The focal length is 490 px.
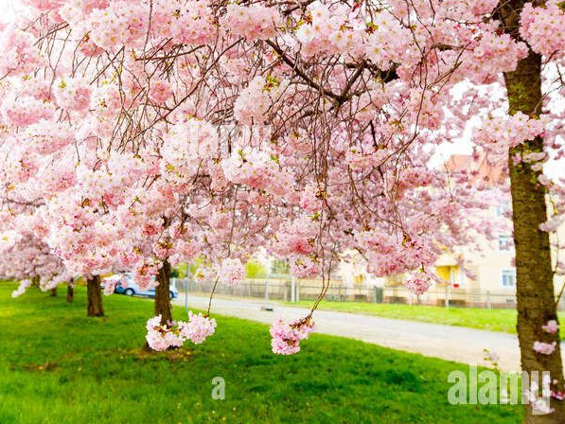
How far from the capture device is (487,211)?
34.7 ft

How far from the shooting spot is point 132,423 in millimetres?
5978

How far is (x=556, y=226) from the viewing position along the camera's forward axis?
4437 millimetres

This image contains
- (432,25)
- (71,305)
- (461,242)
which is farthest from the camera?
(71,305)

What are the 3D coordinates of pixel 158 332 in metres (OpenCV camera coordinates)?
(-1.06, 1.00, 4.01)

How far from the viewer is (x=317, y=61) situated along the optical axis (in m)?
3.63

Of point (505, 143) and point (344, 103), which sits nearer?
point (505, 143)

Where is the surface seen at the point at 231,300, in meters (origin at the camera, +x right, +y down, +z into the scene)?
(-3.83, 6.12, 34.35)

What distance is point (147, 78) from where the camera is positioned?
3.85 m

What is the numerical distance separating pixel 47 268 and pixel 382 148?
10854 millimetres

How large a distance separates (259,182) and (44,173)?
2.98 m

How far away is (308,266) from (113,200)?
1.98m

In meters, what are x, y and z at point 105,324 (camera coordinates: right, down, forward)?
(-5.30, 3.30, 14.04)

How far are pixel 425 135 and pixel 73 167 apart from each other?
4.28 metres

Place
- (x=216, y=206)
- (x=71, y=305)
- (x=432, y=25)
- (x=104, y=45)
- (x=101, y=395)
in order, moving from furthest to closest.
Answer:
(x=71, y=305)
(x=101, y=395)
(x=216, y=206)
(x=432, y=25)
(x=104, y=45)

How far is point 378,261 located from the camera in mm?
4933

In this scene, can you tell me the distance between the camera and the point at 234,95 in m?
4.40

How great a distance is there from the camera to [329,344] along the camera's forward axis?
11824 millimetres

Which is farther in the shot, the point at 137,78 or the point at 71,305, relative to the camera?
the point at 71,305

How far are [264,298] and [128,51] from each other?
1378 inches

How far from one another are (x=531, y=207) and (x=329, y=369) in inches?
227

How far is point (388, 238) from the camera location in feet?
15.7

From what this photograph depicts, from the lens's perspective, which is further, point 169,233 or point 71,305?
point 71,305
